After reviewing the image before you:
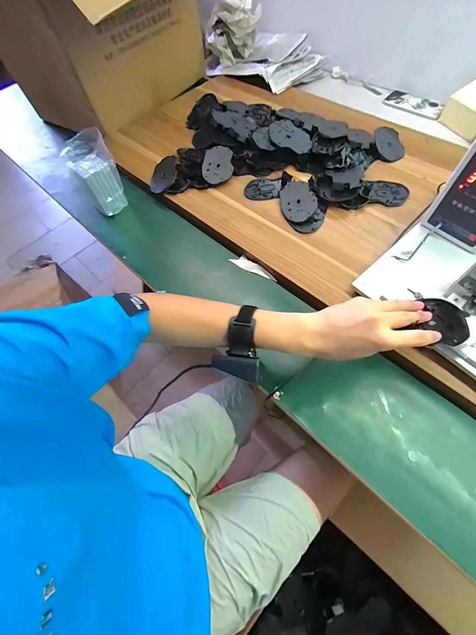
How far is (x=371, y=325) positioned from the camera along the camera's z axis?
0.314 meters

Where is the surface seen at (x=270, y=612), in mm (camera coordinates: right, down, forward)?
(76, 670, 670)

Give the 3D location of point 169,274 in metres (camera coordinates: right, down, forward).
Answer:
(-0.141, -0.090, 0.571)

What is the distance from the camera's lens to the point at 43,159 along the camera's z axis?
2.556 ft

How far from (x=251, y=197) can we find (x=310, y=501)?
630 millimetres

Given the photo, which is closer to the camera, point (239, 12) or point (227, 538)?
point (227, 538)

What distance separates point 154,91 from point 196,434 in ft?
3.259

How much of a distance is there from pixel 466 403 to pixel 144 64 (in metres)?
1.103

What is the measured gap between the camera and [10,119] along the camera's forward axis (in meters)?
0.889

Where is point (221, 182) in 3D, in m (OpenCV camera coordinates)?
(-0.037, -0.322, 0.637)

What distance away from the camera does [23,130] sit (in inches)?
34.83

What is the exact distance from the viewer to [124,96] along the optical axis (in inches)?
30.78

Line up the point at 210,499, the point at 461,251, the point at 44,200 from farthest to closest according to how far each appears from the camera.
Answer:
the point at 44,200
the point at 210,499
the point at 461,251

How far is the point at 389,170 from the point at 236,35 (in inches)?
29.67

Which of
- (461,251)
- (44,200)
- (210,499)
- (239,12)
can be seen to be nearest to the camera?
(461,251)

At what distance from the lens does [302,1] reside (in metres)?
0.888

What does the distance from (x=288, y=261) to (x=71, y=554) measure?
497 mm

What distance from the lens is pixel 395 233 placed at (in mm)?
556

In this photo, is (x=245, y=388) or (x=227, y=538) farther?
(x=245, y=388)

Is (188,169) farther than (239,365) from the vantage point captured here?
Yes

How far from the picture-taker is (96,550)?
0.981 ft

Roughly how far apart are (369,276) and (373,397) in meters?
0.204

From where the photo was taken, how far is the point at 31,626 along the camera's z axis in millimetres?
210
